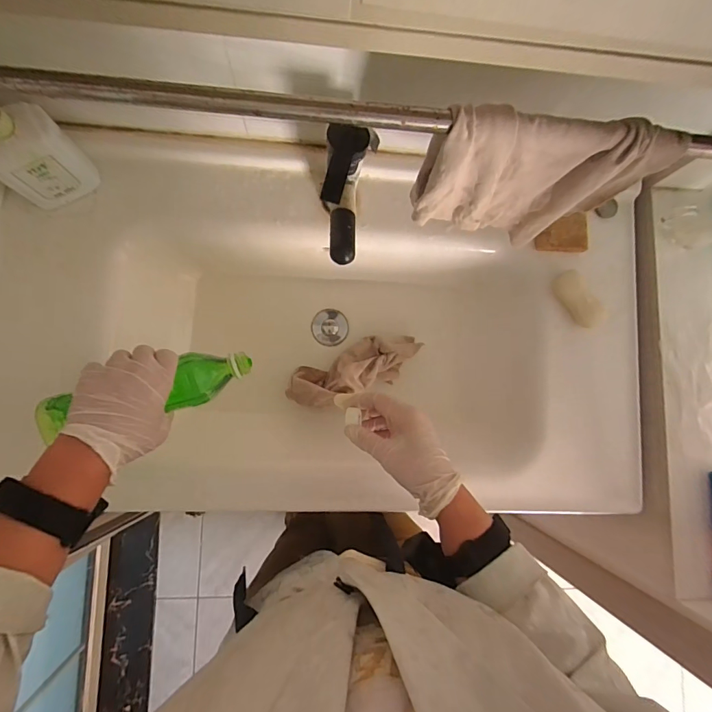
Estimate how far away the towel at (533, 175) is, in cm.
42.0
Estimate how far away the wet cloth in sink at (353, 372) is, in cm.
65.9
